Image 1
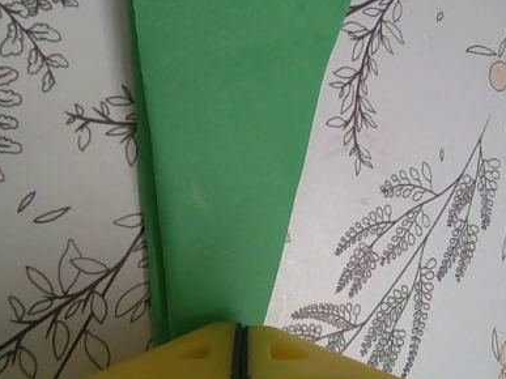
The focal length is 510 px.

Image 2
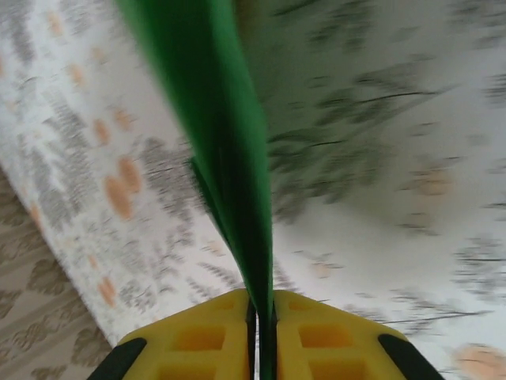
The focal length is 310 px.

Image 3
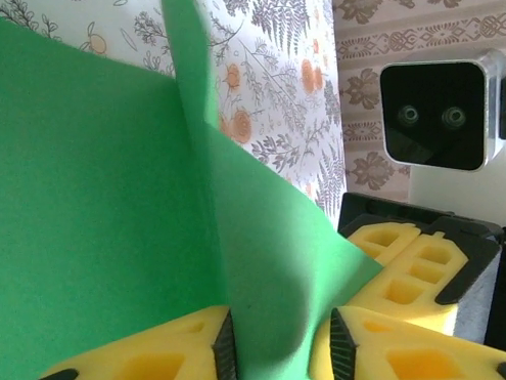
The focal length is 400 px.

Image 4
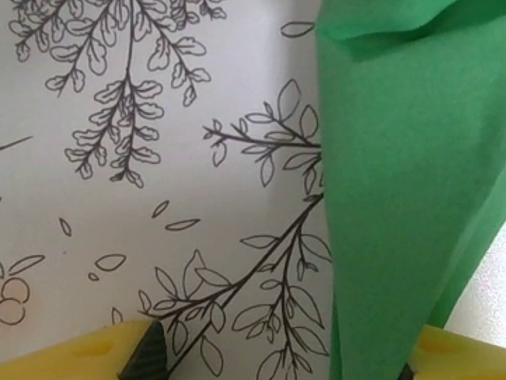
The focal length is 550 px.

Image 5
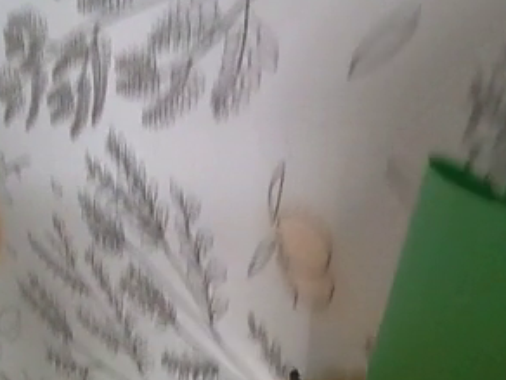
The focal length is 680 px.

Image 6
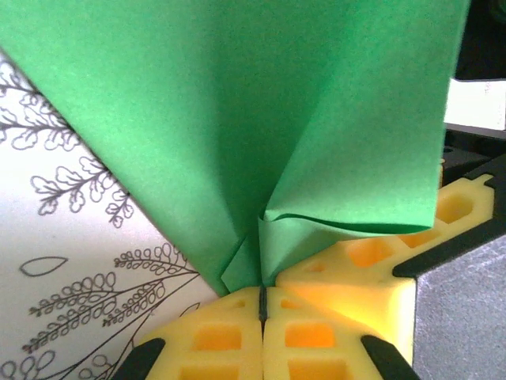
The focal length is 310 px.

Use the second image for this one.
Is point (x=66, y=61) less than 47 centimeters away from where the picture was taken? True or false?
True
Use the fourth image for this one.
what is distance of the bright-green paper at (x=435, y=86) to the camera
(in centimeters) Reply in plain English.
7.8 centimeters or so.
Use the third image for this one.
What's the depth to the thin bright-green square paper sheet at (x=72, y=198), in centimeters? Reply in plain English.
Approximately 16.6 centimeters.
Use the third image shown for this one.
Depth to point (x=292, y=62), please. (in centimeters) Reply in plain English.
Depth: 42.0 centimeters.
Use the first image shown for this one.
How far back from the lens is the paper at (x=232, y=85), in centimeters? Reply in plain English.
9.6 centimeters, roughly.
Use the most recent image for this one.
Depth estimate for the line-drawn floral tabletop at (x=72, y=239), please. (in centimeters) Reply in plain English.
5.9 centimeters from the camera.
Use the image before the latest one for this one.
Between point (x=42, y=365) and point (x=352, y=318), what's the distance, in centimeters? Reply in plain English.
Approximately 11.5 centimeters.
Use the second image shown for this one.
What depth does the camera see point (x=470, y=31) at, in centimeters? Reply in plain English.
Approximately 7.7 centimeters.
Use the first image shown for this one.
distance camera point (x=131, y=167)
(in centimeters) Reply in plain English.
Looks like 8.8 centimeters.
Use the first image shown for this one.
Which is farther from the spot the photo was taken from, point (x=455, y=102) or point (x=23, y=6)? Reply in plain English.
Probably point (x=455, y=102).
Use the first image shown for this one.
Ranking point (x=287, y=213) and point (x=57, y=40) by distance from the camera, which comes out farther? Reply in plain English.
Point (x=287, y=213) lies farther out.
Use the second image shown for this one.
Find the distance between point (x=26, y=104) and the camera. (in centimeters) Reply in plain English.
About 31.9 centimeters.
